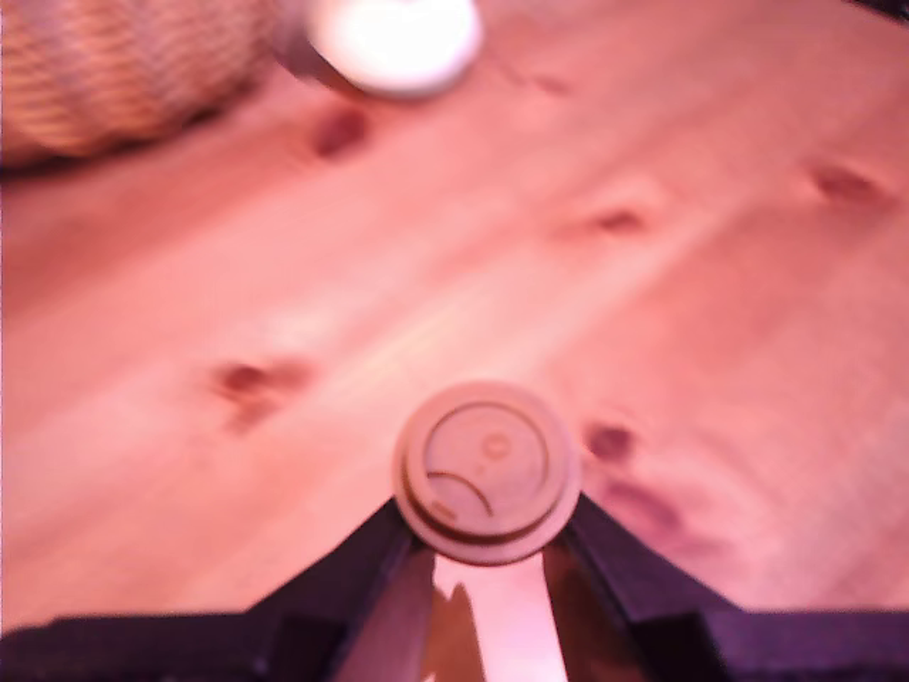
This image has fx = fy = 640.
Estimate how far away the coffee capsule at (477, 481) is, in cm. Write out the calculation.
Real size ≈ 2.8 cm
Endpoints: (421, 537), (549, 410)
Size in the image = √((549 − 421)² + (537 − 410)²) = 180 px
Distance = focal length × real size / size in the image = 640 × 2.8 / 180 = 10.0 cm
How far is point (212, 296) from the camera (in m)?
0.25
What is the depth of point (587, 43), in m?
0.36
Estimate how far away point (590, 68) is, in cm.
34.9
